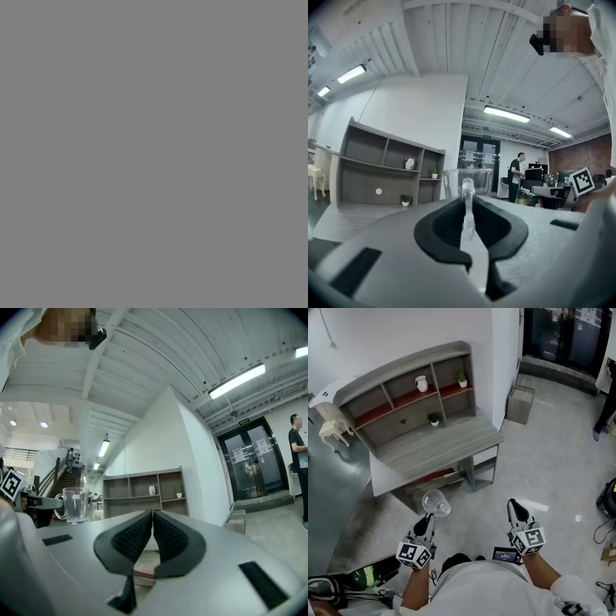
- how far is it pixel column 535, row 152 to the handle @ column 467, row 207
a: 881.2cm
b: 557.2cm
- b: 557.2cm
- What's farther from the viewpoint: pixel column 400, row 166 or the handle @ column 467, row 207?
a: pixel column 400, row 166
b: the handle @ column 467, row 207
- a: pixel column 400, row 166
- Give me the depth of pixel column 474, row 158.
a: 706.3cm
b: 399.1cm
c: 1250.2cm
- b: 399.1cm
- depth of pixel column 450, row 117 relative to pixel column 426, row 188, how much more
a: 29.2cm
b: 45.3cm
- a: 29.2cm
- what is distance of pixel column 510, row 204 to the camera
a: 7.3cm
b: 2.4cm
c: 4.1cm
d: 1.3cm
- a: 7.3cm
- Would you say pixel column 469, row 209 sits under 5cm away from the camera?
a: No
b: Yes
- a: No
